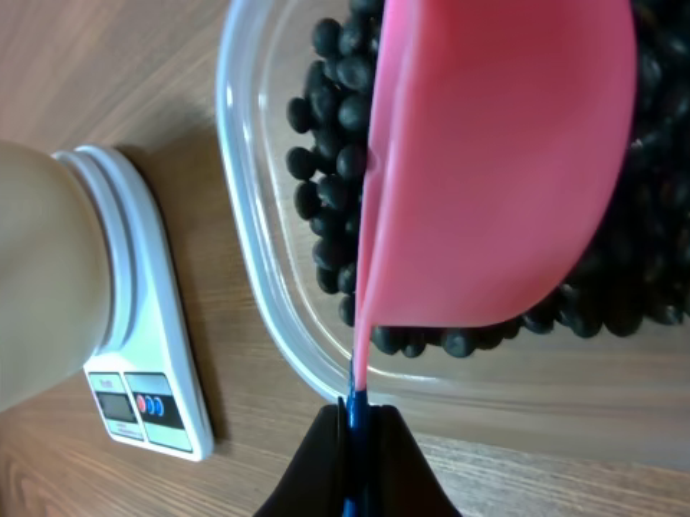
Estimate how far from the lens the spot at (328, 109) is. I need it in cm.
about 12.7 centimeters
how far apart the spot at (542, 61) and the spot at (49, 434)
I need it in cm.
about 69.4 centimeters
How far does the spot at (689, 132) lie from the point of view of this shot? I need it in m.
about 0.090 meters
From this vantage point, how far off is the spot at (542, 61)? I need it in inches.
about 2.9 inches
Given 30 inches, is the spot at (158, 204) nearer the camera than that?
yes
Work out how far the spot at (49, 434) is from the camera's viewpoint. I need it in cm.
about 58.5 centimeters
